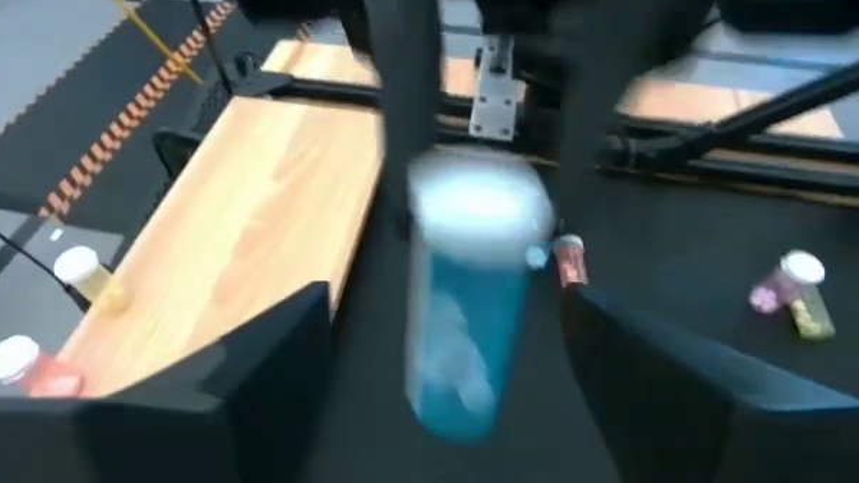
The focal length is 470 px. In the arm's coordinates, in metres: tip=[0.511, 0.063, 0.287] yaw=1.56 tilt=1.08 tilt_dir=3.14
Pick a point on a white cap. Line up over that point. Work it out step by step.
White cap: at (12, 360)
Going straight down, the gripper lands at: (445, 309)
Error right in the picture: about -0.257 m
Error up in the picture: about 0.071 m (measured in the arm's xy plane; from this camera angle, the point appears below the landing spot)
Picture right, in the arm's axes = (cos(yaw), sin(yaw)) = (cos(1.56), sin(1.56)) = (0.011, 1.000)
Picture up, in the arm's axes = (-sin(yaw), cos(yaw)) = (-1.000, 0.011)
Move = error right * picture right + error up * picture up = -0.257 * (0.011, 1.000) + 0.071 * (-1.000, 0.011) = (-0.074, -0.256) m
Target = tip + move = (0.511, 0.063) + (-0.074, -0.256) = (0.437, -0.193) m
Length of the move = sqrt((-0.074)^2 + (-0.256)^2) = 0.266 m
Lined up already (within 0.02 m)? 0.266 >= 0.02, so no
